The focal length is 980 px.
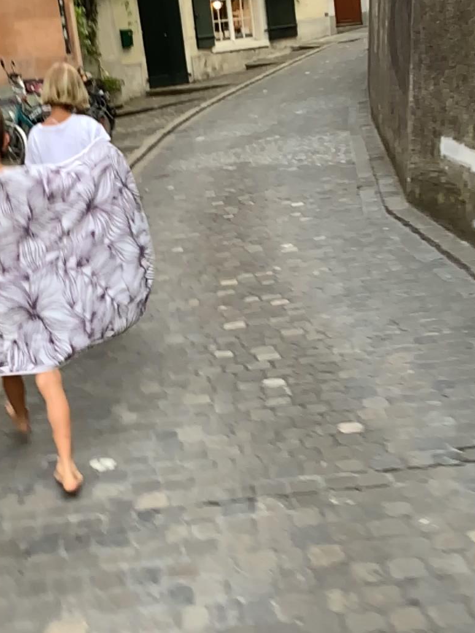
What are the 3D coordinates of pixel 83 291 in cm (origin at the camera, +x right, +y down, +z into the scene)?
(-50, -8, 315)

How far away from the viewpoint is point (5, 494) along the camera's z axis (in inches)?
123

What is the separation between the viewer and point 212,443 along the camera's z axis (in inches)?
134

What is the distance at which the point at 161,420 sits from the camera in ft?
11.9

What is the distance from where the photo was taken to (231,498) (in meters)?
3.00

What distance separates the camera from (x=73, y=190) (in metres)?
3.13

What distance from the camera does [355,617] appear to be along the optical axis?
237 centimetres

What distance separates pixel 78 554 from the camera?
2732mm

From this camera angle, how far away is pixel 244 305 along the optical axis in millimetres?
4875

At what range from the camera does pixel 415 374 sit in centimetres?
384

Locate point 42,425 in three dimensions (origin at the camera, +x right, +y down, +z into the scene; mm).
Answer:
(-724, 402, 3596)

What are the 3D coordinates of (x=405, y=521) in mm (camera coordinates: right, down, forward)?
(470, 574, 2779)
